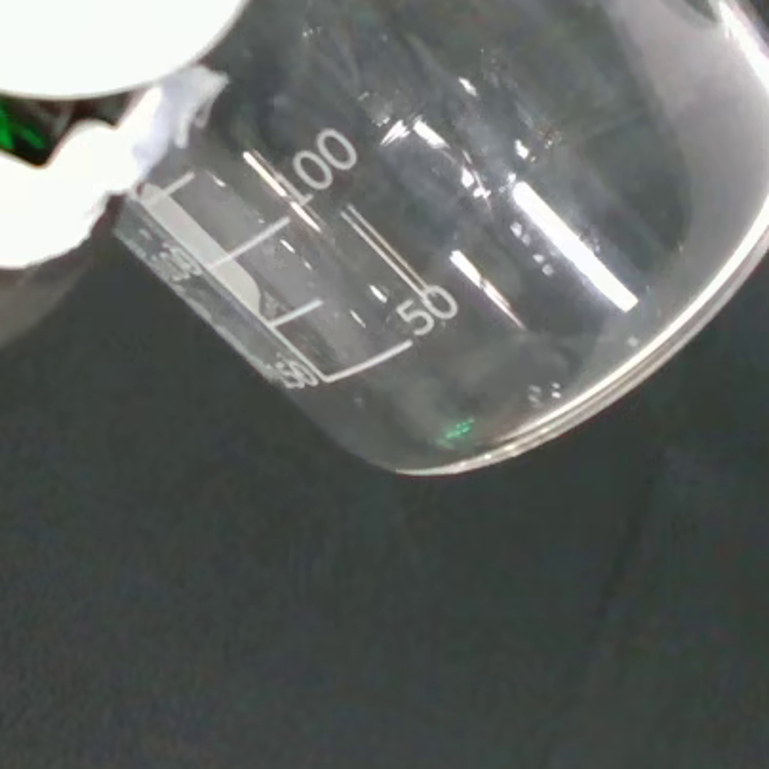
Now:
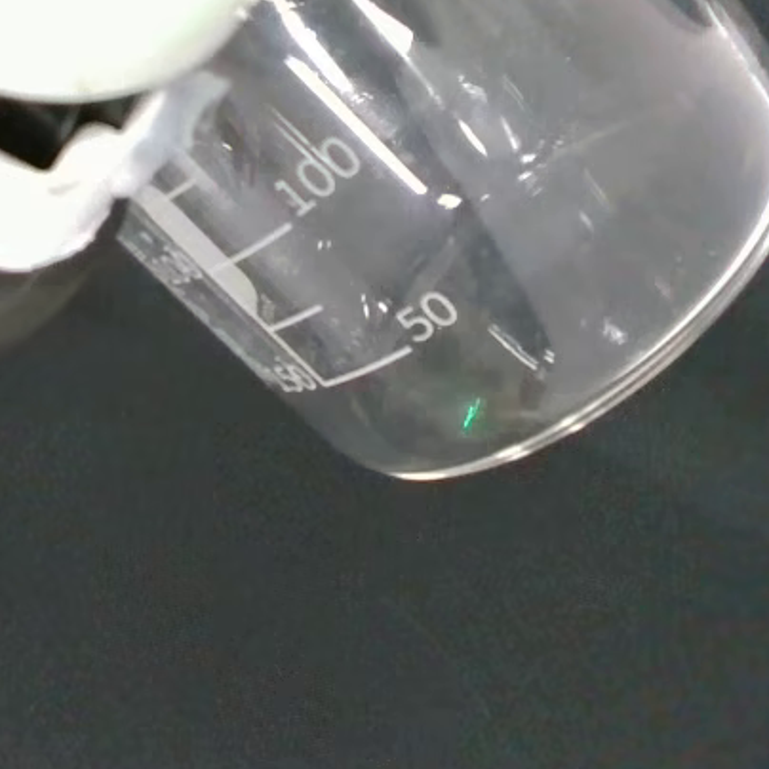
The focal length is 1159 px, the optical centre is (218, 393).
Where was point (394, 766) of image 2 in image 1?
[326, 563]
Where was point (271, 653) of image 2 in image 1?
[232, 464]
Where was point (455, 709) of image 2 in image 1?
[378, 515]
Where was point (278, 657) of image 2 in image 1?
[238, 467]
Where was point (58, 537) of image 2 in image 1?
[45, 347]
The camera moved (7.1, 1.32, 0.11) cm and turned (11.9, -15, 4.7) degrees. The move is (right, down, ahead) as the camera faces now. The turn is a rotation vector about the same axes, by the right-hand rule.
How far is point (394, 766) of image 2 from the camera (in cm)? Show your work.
Same point in image 1: (326, 563)
Lens distortion: small
Without the rotation = (326, 563) rotated by (-11.9, 15, -4.7) degrees = (690, 818)
Shift in x = 690 - 394 = 296 px
Pixels from centre = 690 - 218 = 472 px
Depth = (focal length * move right - pixels from centre * move ahead) / shift = (1159 * 7.1 - 472 * 0.11) / 296 = (8228.9 - 51.92) / 296 = 8176.98 / 296 = 27.6 cm
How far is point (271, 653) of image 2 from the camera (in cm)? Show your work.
Same point in image 1: (232, 464)
Lens distortion: small
Without the rotation = (232, 464) rotated by (-11.9, 15, -4.7) degrees = (567, 707)
Shift in x = 567 - 271 = 296 px
Pixels from centre = 567 - 218 = 349 px
Depth = (focal length * move right - pixels from centre * move ahead) / shift = (1159 * 7.1 - 349 * 0.11) / 296 = (8228.9 - 38.39) / 296 = 8190.51 / 296 = 27.7 cm
